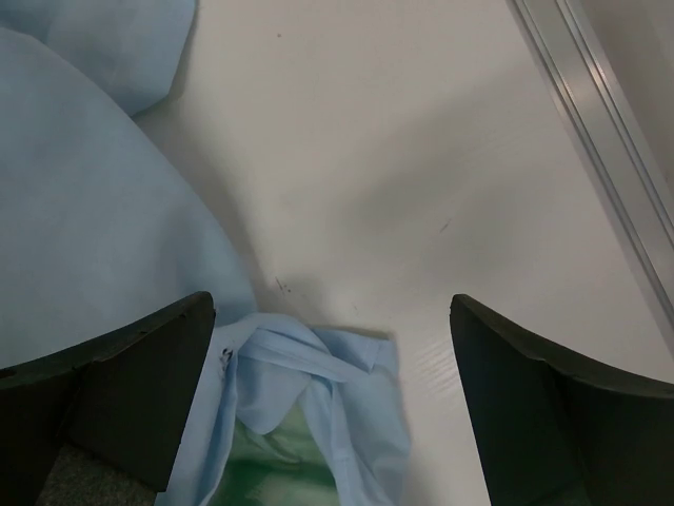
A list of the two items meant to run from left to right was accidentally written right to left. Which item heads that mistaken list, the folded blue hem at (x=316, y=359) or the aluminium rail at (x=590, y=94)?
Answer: the aluminium rail
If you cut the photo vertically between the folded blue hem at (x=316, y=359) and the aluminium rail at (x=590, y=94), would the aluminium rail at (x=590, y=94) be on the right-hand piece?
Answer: yes
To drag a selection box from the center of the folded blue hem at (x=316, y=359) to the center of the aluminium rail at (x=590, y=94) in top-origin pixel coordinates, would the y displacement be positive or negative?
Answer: negative
